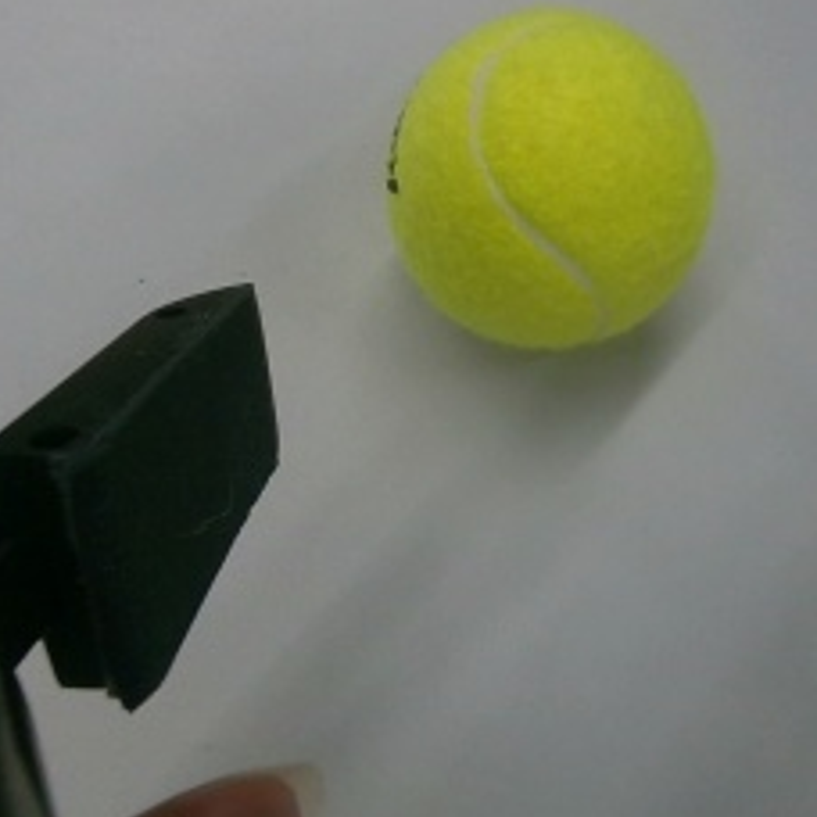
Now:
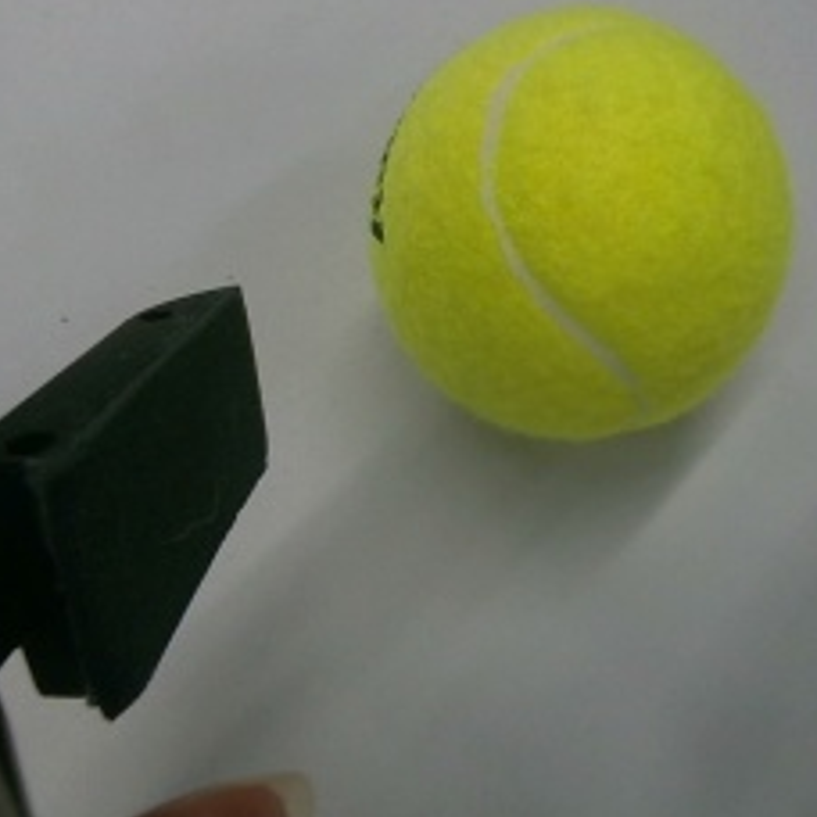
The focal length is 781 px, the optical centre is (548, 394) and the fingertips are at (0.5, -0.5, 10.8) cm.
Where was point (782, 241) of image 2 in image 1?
[704, 178]
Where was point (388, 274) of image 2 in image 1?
[403, 217]
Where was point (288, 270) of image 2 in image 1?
[317, 238]
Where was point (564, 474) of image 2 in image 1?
[550, 386]
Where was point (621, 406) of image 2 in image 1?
[586, 308]
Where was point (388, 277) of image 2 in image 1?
[403, 220]
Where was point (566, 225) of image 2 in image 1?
[534, 166]
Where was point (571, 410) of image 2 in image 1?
[547, 312]
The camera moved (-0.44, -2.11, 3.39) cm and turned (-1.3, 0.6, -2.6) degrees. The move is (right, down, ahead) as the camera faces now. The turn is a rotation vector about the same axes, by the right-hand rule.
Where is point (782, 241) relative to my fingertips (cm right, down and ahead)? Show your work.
In image 1: (704, 178)
Lens distortion: small
With the camera's turn undone = (704, 178) rotated by (1.3, -0.6, 2.6) degrees = (707, 166)
Shift in x = 707 - 782 = -75 px
Pixels from centre = 707 - 548 = 159 px
Depth = (focal length * move right - pixels from centre * move ahead) / shift = (781 * (-0.44) - 159 * 3.39) / (-75) = (-343.64 - 539.01) / (-75) = -882.65 / (-75) = 11.8 cm
Right of the camera = (x - centre x) * depth / focal length = (782 - 548) * 11.8 / 781 = 3.5 cm
Down from the camera = (y - centre y) * depth / focal length = (241 - 394) * 11.8 / 781 = -2.3 cm
Offset = (right, down, depth) - fingertips = (3.5, -2.3, 11.8) - (0.5, -0.5, 10.8) = (3.0, -1.8, 1.0) cm
Between the fingers? no
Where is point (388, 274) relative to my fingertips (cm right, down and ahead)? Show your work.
In image 1: (403, 217)
Lens distortion: small
With the camera's turn undone = (403, 217) rotated by (1.3, -0.6, 2.6) degrees = (402, 191)
Shift in y = 191 - 274 = -83 px
Pixels from centre = 191 - 394 = -203 px
Depth = (focal length * move down - pixels from centre * move ahead) / shift = (781 * (-2.11) - (-203) * 3.39) / (-83) = (-1647.91 - (-688.17)) / (-83) = -959.74 / (-83) = 11.6 cm
Right of the camera = (x - centre x) * depth / focal length = (388 - 548) * 11.6 / 781 = -2.4 cm
Down from the camera = (y - centre y) * depth / focal length = (274 - 394) * 11.6 / 781 = -1.8 cm
Offset = (right, down, depth) - fingertips = (-2.4, -1.8, 11.6) - (0.5, -0.5, 10.8) = (-2.9, -1.3, 0.8) cm
Between the fingers? maybe
